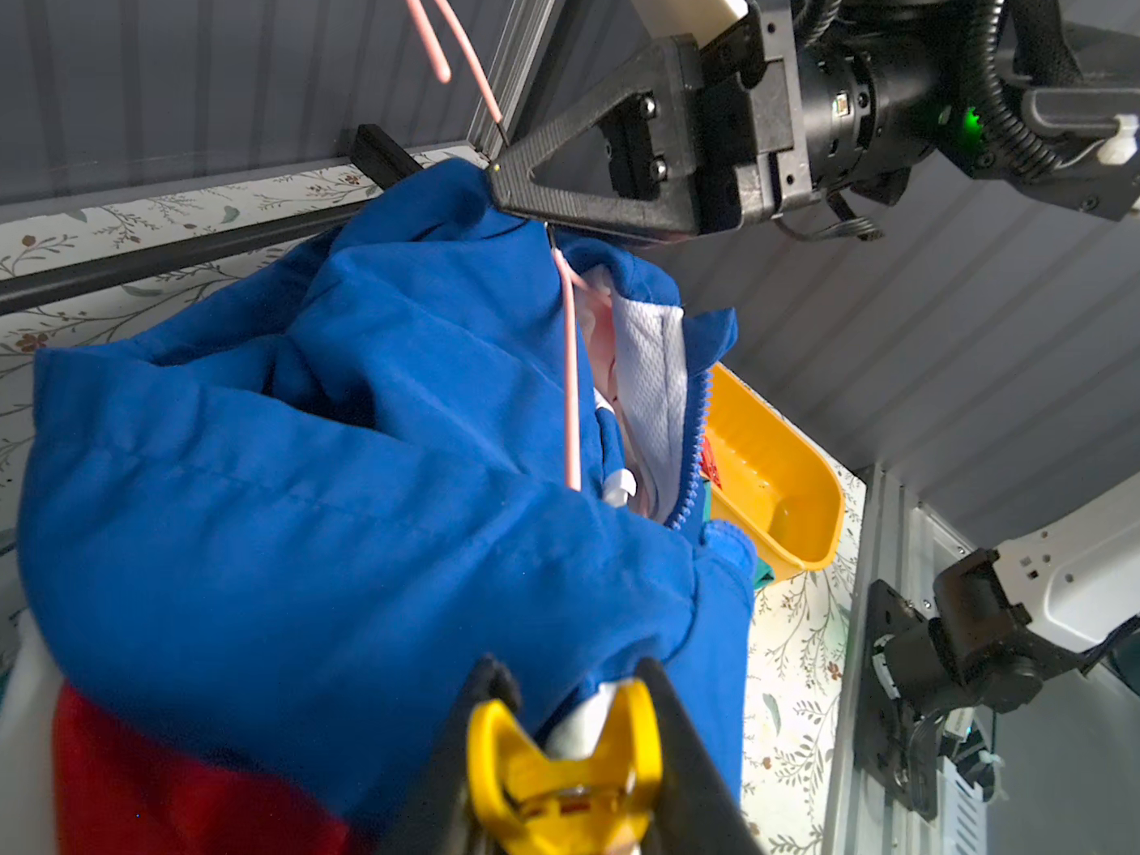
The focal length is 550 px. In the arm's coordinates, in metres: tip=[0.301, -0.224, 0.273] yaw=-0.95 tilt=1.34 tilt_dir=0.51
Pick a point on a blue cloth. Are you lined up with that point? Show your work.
Blue cloth: pixel (305, 523)
Going straight down, the gripper lands: below the picture
Gap right in the picture ≈ -0.052 m
Gap up in the picture ≈ 0.034 m
Picture right, in the arm's axes = (cos(yaw), sin(yaw)) = (cos(-0.95), sin(-0.95)) = (0.582, -0.813)
Picture up, in the arm's axes = (-sin(yaw), cos(yaw)) = (0.813, 0.582)
Move = gap right * picture right + gap up * picture up = -0.052 * (0.582, -0.813) + 0.034 * (0.813, 0.582) = (-0.003, 0.062) m
New position = tip + move = (0.301, -0.224) + (-0.003, 0.062) = (0.298, -0.162) m
Distance to move = sqrt((-0.003)^2 + 0.062^2) = 0.062 m
Lined up (within 0.02 m)? 0.062 >= 0.02, so no
